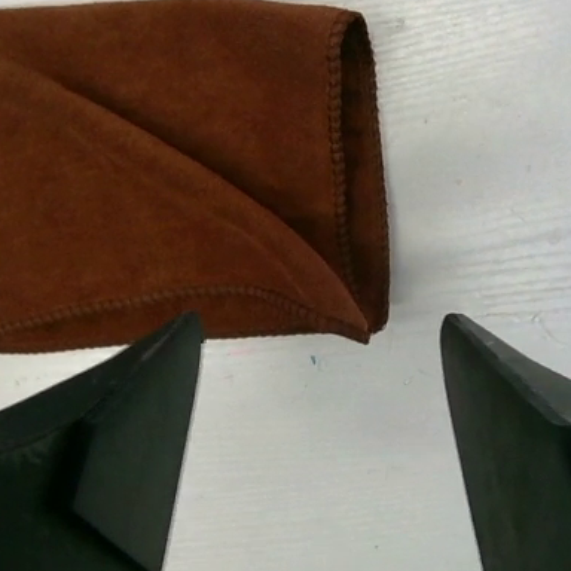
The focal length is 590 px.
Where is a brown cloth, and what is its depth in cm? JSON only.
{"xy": [73, 174], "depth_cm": 25.4}
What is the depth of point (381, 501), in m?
0.278
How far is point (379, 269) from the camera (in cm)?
24.4
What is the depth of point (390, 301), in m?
0.254
